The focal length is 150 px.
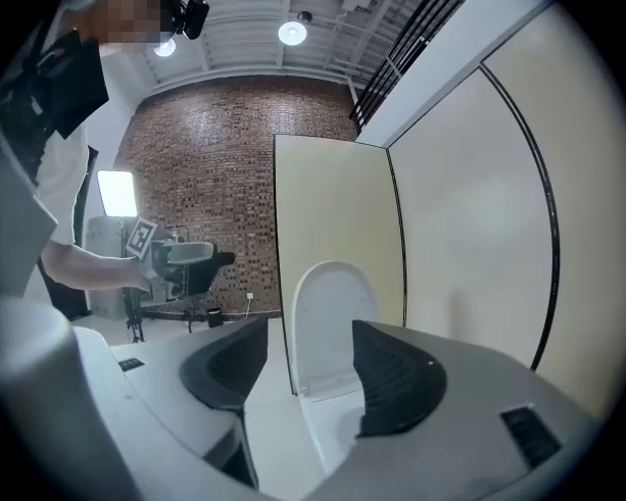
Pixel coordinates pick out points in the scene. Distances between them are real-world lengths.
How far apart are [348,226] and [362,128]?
284.7 cm

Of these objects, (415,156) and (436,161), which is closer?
(436,161)

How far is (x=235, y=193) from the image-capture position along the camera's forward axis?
218.9 cm

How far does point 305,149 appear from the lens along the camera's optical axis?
89.0 centimetres

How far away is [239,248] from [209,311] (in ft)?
3.35

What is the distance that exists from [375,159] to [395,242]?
2.051ft

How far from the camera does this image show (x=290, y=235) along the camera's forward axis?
0.87m

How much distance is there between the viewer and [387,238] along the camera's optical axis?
3.269ft

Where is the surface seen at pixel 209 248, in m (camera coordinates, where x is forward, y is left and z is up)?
(0.210, 0.158, 0.002)

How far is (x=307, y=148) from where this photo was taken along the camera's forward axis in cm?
89.2

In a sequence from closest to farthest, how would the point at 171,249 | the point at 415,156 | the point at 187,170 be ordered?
the point at 171,249
the point at 415,156
the point at 187,170

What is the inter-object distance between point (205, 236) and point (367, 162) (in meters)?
2.35

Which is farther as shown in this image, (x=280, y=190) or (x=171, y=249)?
(x=280, y=190)

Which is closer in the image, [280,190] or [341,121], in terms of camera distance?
[280,190]

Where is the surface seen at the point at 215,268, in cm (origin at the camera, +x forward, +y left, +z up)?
(27.1, 18.9, -3.7)

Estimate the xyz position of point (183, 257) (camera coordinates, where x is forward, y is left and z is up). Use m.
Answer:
(0.197, 0.200, -0.012)

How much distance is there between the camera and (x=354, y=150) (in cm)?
96.2

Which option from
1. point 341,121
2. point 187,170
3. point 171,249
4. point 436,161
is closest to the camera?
point 171,249

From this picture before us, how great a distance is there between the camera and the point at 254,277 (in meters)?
2.23

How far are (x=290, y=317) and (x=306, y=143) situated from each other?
43.51 inches

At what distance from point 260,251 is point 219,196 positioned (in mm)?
1119

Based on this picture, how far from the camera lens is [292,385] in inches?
32.89

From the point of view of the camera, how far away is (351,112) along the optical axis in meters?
2.58
